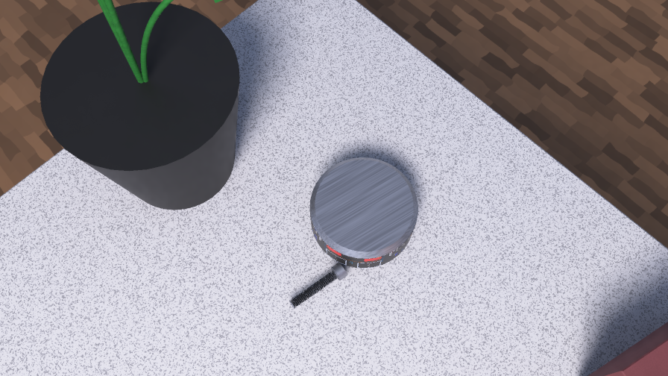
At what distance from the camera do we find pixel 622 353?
47.9 cm

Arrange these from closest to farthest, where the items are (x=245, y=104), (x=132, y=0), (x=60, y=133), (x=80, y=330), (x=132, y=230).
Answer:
1. (x=60, y=133)
2. (x=80, y=330)
3. (x=132, y=230)
4. (x=245, y=104)
5. (x=132, y=0)

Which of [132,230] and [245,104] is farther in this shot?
[245,104]

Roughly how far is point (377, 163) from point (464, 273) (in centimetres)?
11.2

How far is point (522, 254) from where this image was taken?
1.682 feet

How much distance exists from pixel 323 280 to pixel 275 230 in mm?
60

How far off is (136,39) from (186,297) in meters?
0.199

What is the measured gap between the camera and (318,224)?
48.5cm

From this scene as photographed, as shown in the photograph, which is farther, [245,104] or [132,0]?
[132,0]

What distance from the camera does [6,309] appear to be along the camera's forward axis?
19.41 inches

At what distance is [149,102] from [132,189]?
7.3 cm

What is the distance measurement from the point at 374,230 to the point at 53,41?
1.367 meters

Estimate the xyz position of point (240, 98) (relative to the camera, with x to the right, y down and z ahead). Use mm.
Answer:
(-84, -80, 569)

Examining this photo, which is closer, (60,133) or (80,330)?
(60,133)

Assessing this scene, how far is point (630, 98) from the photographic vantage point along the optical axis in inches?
59.59

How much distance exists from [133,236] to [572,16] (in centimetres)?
141.9

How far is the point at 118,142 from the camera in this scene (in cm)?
41.4

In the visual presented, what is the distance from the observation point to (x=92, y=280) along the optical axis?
50.2 cm

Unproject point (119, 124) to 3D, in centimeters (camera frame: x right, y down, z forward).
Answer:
(-14.2, -4.2, 41.9)

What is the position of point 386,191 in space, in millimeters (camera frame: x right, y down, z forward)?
(41, 3, 496)

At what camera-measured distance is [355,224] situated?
0.485m

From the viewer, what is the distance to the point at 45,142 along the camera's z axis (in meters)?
1.460

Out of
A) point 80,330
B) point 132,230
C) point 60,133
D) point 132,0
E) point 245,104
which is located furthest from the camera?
point 132,0
